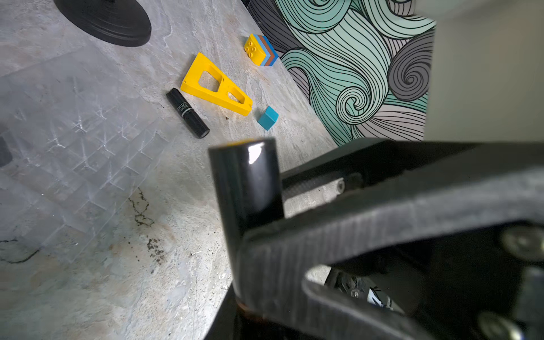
Distance of the spot at pixel column 48, row 264 from the lens? Use centimetres. Just the number. 15.6
Compute the depth of the spot at pixel column 176, row 261 in camera coordinates. Use centimetres. Just the number. 21.1
Tell me the distance from the viewpoint to the spot at pixel column 264, row 107. Use centimetres. Just the number. 43.6
I want the depth gap: how far behind the spot at pixel column 125, row 264 is the spot at pixel column 312, row 73? Use centimetres. Just the number. 44.2
Find the distance between the spot at pixel column 158, row 325 and the spot at pixel column 125, row 264. Use centimetres. Just the number. 6.3
For this image, determine the depth of the spot at pixel column 158, row 325. Use centimetres. Just the number. 18.0
